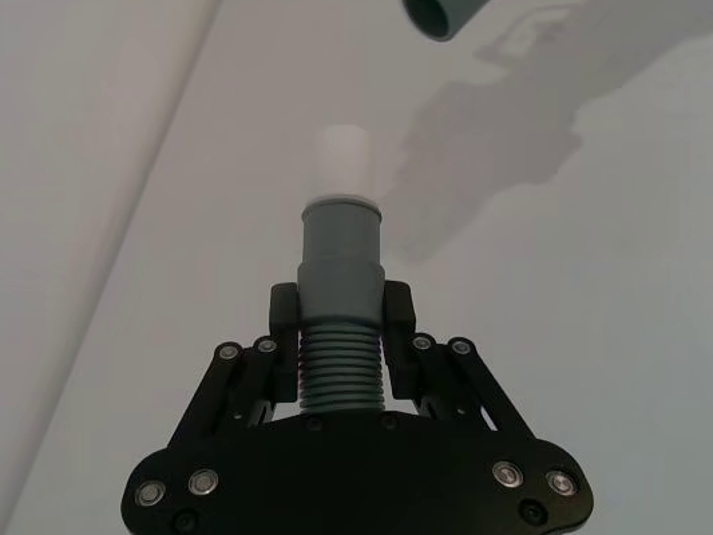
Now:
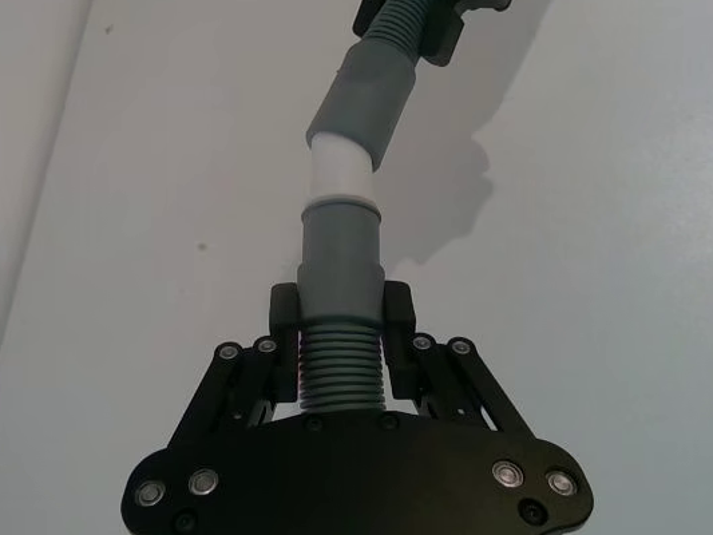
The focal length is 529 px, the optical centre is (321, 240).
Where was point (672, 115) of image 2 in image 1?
out of view
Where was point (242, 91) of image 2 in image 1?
[391, 65]
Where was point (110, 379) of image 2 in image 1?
[222, 327]
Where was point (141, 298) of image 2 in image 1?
[261, 255]
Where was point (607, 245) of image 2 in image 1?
out of view
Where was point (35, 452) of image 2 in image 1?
[140, 382]
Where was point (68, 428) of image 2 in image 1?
[175, 366]
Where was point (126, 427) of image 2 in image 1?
hidden
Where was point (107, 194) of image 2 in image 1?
[239, 147]
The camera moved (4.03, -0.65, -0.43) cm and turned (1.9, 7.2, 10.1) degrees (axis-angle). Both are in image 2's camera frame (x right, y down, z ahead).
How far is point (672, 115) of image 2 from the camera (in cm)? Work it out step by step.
Same point in image 1: out of view, so can't triangulate
Estimated depth ≈ 27.4 cm
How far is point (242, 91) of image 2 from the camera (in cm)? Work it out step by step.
Same point in image 1: (391, 65)
Lens distortion: small
With the camera's turn undone = (391, 65) rotated by (-1.9, -7.2, -10.1) degrees = (294, 81)
Disparity in x = 294 − 242 = 52 px
Pixels from centre = 294 − 321 = -27 px
Depth = (focal length × move right − pixels from centre × move ahead) / disparity = (529 × 4.03 − (-27) × (-0.43)) / 52 = (2131.87 − 11.61) / 52 = 2120.26 / 52 = 40.8 cm
